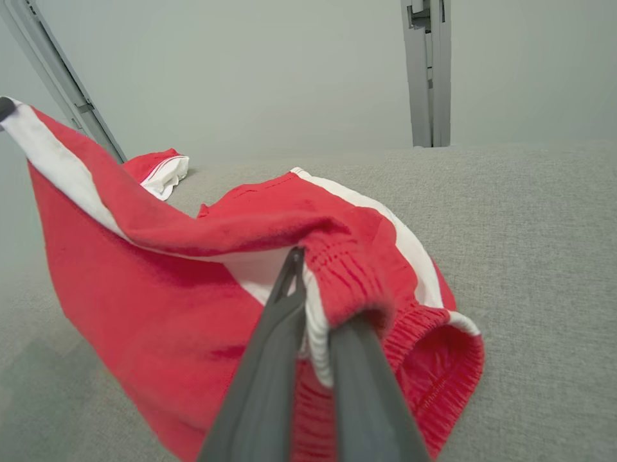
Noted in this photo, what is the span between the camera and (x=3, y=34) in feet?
2.574

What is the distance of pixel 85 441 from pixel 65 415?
36 millimetres

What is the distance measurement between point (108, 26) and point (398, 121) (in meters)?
0.780

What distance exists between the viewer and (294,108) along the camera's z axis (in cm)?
74.2

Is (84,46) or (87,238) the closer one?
(87,238)

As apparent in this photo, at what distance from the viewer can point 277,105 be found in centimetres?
75.5

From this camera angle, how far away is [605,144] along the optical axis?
30.1 centimetres

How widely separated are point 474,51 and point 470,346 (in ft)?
1.900

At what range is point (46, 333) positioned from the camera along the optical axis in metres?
0.293

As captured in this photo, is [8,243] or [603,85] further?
[8,243]

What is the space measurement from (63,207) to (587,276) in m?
0.316

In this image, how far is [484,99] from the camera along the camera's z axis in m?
0.585

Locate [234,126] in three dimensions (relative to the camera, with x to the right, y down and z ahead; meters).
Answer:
(-0.196, -0.279, 0.839)

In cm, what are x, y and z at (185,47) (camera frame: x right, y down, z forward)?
(-29.7, -44.4, 74.7)

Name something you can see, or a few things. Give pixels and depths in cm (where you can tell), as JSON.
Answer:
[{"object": "shorts", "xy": [341, 192]}, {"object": "vertical metal post", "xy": [427, 71], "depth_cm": 59.8}]

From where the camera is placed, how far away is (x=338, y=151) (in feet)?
2.517

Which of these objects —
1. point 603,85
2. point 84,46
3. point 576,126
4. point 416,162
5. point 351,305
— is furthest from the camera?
point 84,46

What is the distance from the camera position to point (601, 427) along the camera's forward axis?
131mm
